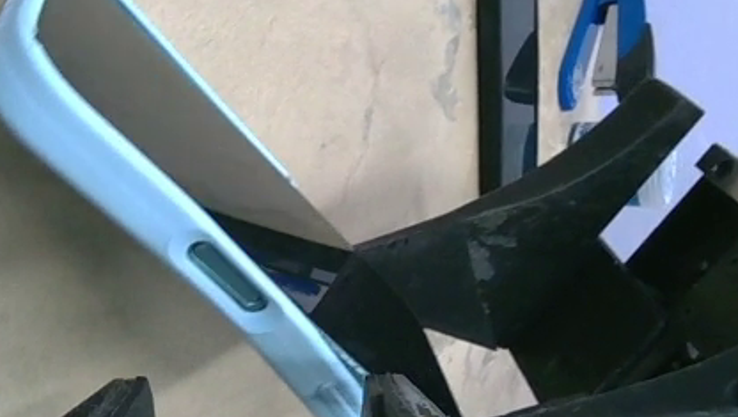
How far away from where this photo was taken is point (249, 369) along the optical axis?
0.798 feet

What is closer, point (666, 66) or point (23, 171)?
point (23, 171)

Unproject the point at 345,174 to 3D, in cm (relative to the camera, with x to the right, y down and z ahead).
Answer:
(-1.0, -1.3, 29.5)

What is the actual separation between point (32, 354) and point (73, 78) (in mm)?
70

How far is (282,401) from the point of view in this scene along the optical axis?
0.262 metres

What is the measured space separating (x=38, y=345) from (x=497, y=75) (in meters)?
0.302

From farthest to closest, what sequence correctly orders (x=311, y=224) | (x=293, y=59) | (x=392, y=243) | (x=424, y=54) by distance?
(x=424, y=54) → (x=293, y=59) → (x=392, y=243) → (x=311, y=224)

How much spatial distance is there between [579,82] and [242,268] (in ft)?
1.634

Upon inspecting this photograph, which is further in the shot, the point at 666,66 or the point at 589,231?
the point at 666,66

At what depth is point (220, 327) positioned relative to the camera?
0.229 metres

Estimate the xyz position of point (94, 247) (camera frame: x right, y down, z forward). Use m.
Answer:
(-0.068, 0.010, 0.183)

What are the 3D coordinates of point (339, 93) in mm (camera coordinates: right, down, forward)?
(-12, -42, 288)

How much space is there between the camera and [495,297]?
0.251 meters

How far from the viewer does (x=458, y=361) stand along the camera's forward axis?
0.417 m

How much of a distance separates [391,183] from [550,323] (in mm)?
102

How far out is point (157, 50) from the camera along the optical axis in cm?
18.1

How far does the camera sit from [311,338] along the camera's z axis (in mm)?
147

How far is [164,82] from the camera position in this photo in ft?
0.573

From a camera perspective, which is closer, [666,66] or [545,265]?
[545,265]

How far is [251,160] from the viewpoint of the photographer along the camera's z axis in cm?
19.5

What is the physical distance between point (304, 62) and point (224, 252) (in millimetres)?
145

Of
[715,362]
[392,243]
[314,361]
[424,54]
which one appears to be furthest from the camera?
[424,54]

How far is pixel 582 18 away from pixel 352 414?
0.513 meters
